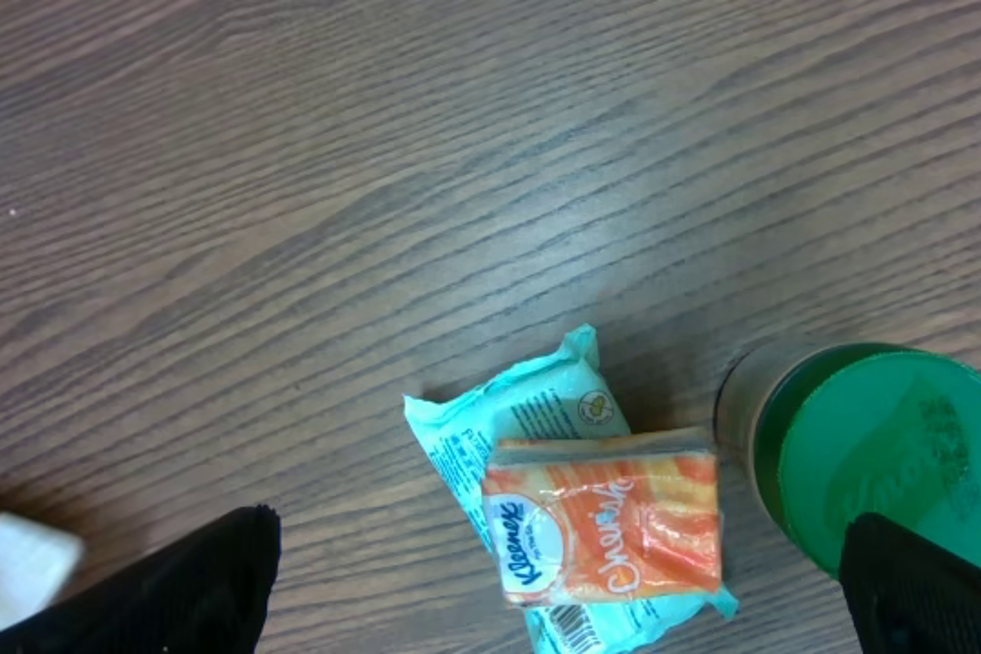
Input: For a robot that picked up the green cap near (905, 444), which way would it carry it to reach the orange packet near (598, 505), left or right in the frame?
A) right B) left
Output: B
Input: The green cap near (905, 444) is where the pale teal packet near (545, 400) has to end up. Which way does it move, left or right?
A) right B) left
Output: A
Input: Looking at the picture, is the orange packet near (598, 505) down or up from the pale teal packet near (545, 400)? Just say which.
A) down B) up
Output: A
